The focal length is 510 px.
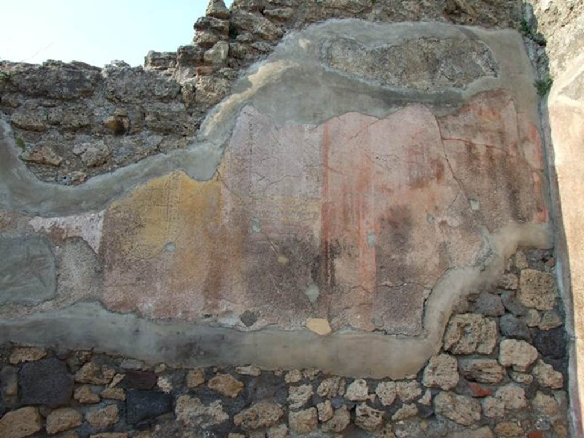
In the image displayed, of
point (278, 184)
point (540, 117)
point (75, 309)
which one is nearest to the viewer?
point (75, 309)

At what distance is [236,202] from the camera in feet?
7.33

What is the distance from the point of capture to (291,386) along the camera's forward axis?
2074mm

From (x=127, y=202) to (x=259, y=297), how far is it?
2.22 ft

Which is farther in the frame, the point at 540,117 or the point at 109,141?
the point at 540,117

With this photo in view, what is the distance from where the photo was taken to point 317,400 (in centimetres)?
209

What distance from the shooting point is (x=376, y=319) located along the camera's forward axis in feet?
7.30

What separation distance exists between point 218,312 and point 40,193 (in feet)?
2.87

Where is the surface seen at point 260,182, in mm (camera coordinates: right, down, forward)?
(-143, -166, 2293)

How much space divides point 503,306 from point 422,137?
0.91 m

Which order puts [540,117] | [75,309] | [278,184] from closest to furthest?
1. [75,309]
2. [278,184]
3. [540,117]

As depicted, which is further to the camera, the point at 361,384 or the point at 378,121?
the point at 378,121

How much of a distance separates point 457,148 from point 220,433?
174 centimetres

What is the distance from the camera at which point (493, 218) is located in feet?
8.26

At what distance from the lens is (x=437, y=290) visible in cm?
234

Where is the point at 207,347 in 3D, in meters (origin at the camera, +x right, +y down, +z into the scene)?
(-0.34, 0.51, 2.04)

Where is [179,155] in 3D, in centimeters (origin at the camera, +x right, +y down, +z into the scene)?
(-49, -28, 224)

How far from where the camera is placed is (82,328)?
1.94 metres

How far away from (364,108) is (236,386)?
4.71 ft

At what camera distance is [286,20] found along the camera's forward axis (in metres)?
2.62

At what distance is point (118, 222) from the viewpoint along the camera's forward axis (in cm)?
209

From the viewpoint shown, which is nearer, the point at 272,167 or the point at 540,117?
the point at 272,167

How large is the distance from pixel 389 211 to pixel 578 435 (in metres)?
1.30
